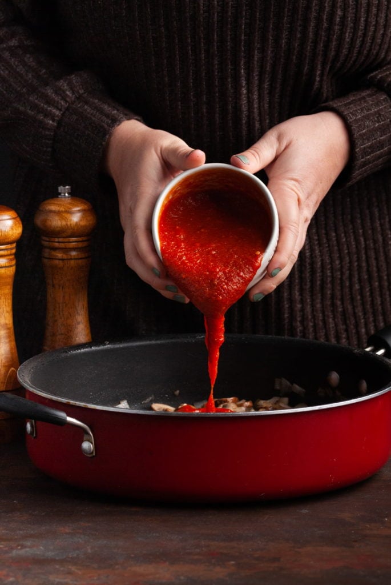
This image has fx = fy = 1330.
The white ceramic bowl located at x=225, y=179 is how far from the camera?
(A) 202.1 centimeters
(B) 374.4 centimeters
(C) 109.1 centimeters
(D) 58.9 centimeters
(C)
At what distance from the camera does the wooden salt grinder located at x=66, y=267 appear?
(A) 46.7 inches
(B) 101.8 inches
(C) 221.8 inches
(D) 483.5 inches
(A)
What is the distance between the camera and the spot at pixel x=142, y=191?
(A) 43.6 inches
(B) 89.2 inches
(A)
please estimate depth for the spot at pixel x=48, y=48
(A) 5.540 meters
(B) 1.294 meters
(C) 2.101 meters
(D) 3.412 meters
(B)
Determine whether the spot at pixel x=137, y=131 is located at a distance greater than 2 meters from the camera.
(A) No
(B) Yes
(A)
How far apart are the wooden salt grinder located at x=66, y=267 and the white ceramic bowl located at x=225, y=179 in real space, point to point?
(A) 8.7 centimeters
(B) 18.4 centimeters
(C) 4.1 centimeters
(B)
